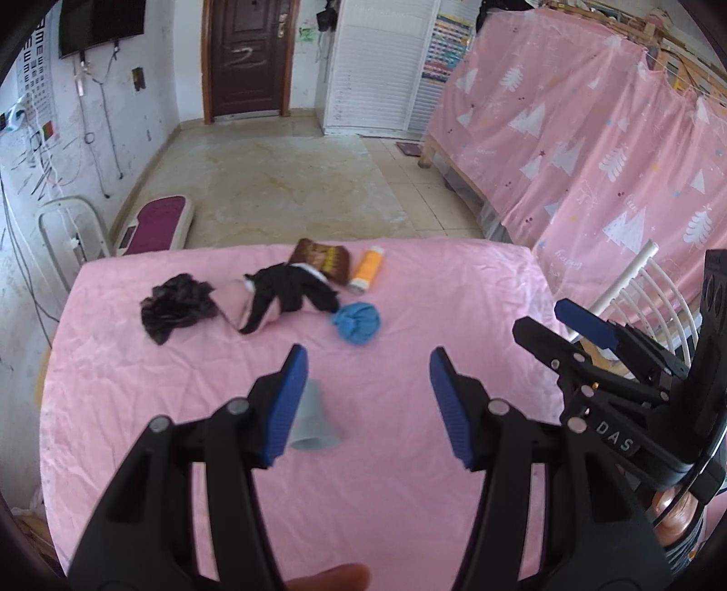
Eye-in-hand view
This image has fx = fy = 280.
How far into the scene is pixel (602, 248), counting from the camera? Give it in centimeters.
Maybe 86.5 centimeters.

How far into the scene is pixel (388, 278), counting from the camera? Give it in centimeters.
Maybe 27.0 centimeters.

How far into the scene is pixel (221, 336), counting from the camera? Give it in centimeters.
Maybe 20.3 centimeters.

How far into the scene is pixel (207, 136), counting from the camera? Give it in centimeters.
Maybe 193.9 centimeters.

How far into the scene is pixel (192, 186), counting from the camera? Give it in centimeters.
Maybe 148.2 centimeters.

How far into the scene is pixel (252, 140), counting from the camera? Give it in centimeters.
Maybe 194.6 centimeters.

